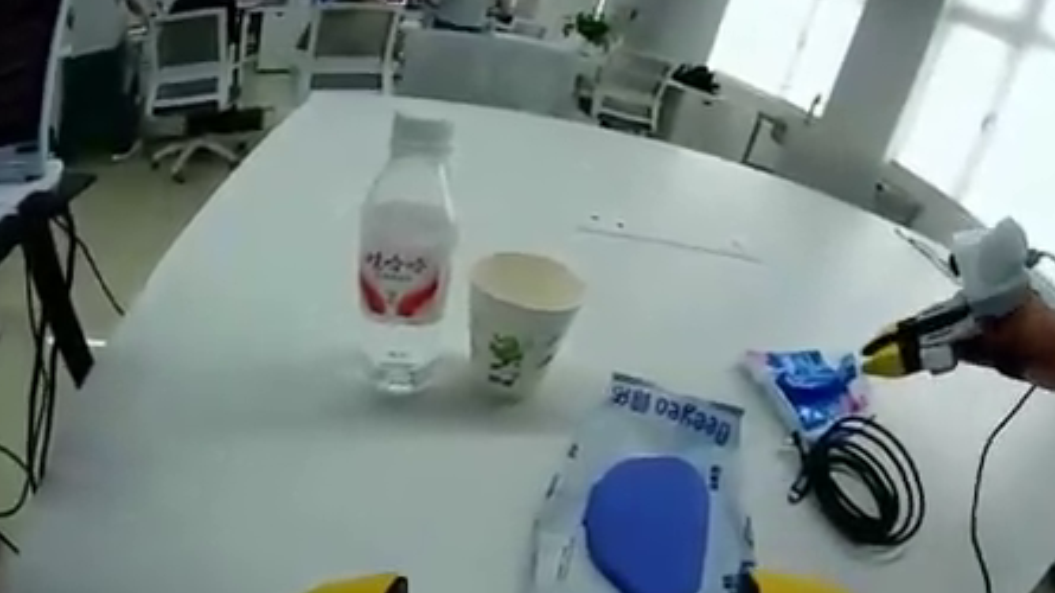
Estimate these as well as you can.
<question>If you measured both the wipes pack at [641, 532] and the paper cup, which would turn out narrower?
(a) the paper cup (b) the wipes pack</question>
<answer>(a) the paper cup</answer>
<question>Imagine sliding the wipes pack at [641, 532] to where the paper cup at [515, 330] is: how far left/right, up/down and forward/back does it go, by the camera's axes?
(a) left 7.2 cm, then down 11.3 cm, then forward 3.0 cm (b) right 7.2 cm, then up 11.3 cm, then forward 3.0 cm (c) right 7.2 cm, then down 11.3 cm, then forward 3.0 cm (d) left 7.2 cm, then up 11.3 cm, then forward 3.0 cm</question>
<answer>(d) left 7.2 cm, then up 11.3 cm, then forward 3.0 cm</answer>
